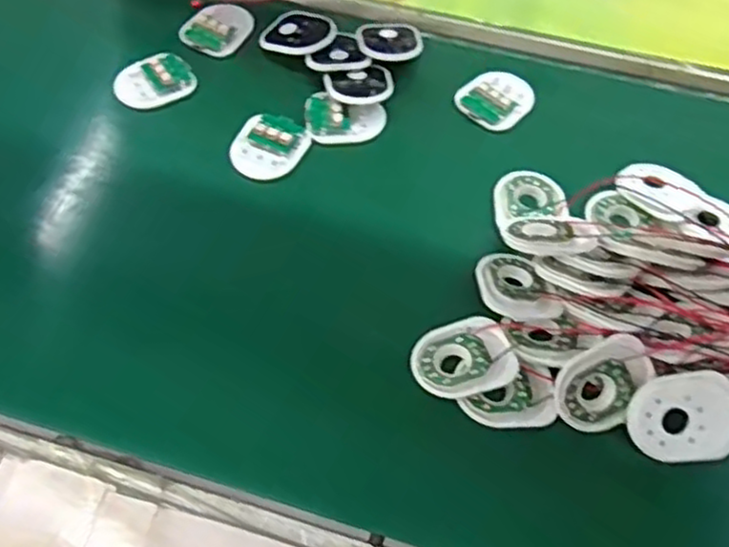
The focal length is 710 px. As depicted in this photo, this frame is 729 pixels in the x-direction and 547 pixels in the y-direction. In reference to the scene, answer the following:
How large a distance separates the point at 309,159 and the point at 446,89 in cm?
12.4

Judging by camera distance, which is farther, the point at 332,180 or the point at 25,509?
the point at 332,180

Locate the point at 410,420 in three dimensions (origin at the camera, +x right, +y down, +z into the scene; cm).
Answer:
(2.9, 9.2, 44.8)

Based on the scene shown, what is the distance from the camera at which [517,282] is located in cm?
45.3

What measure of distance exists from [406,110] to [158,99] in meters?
0.19

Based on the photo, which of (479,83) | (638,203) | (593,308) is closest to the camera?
(593,308)

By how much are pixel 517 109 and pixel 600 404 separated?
0.24m

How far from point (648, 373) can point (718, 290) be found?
0.247ft

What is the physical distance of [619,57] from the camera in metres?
0.58

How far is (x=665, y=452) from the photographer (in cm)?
40.4

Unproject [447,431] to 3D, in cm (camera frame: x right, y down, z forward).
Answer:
(5.1, 9.9, 44.9)

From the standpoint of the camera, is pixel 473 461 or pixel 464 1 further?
pixel 464 1

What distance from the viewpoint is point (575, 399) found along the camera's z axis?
403mm

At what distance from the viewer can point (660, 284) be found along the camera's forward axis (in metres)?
0.44

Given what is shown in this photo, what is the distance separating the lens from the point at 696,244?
44.8 centimetres

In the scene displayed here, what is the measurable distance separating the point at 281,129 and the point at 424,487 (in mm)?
266

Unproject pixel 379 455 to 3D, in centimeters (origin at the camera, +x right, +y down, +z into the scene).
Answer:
(0.9, 11.4, 44.6)

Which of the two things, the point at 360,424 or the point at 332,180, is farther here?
the point at 332,180

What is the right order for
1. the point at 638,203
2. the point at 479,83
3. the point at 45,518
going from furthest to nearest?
1. the point at 479,83
2. the point at 638,203
3. the point at 45,518

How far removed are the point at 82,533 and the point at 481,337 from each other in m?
0.24

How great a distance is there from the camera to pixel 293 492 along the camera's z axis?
0.43m

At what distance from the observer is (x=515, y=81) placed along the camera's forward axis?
55.8 cm

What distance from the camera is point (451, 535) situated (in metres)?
0.44
